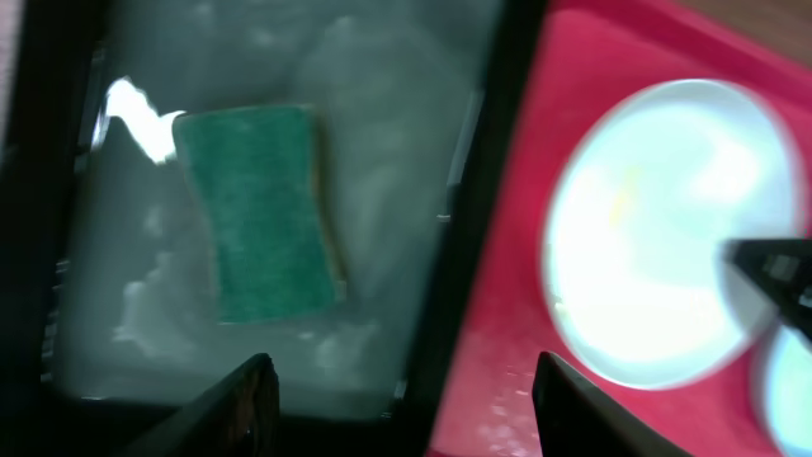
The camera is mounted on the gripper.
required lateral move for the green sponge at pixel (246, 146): left
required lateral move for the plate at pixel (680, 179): right
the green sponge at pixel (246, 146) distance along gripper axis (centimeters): 9.3
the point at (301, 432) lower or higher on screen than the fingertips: lower
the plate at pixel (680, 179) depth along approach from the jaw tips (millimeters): 174
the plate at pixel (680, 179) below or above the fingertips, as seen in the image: above
